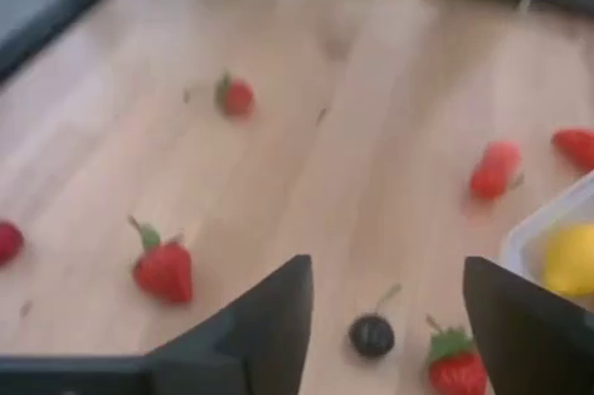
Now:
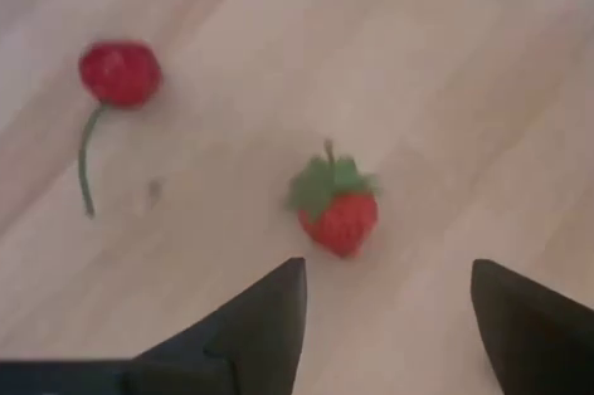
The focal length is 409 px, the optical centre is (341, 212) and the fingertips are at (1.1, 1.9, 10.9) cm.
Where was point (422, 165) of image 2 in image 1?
[228, 227]
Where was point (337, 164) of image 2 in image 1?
[143, 230]
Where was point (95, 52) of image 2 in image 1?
out of view
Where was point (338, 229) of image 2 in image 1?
[156, 270]
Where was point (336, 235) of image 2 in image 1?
[157, 276]
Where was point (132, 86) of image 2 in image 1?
out of view
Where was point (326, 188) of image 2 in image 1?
[142, 249]
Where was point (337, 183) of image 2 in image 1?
[147, 241]
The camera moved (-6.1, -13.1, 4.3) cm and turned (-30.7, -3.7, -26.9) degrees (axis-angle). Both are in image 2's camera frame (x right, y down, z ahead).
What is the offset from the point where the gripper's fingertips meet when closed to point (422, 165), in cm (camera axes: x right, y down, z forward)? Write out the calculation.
Match in image 1: (228, 227)
Lens distortion: small
With the camera's turn undone = (228, 227) rotated by (30.7, 3.7, 26.9) degrees = (302, -60)
Parallax in y = -60 - 165 = -225 px
Pixels from centre = -60 - 212 = -272 px
Depth = (focal length * move down - pixels from centre * move ahead) / parallax = (409 * (-13.1) - (-272) * 4.3) / (-225) = (-5357.9 - (-1169.6)) / (-225) = -4188.3 / (-225) = 18.6 cm
Right of the camera = (x - centre x) * depth / focal length = (422 - 341) * 18.6 / 409 = 3.7 cm
Down from the camera = (y - centre y) * depth / focal length = (165 - 212) * 18.6 / 409 = -2.1 cm
From the fingertips = (right, down, depth) - fingertips = (3.7, -2.1, 18.6) - (1.1, 1.9, 10.9) = (2.6, -4.0, 7.7) cm
Between the fingers? no
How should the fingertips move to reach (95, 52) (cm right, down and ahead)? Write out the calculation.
Match in image 1: out of view, so can't triangulate
Depth: about 13.9 cm
Right of the camera: about -8.5 cm
Down from the camera: about -5.5 cm
From the fingertips = (right, down, depth) - fingertips = (-8.5, -5.5, 13.9) - (1.1, 1.9, 10.9) = (-9.6, -7.4, 3.0) cm
Between the fingers? no
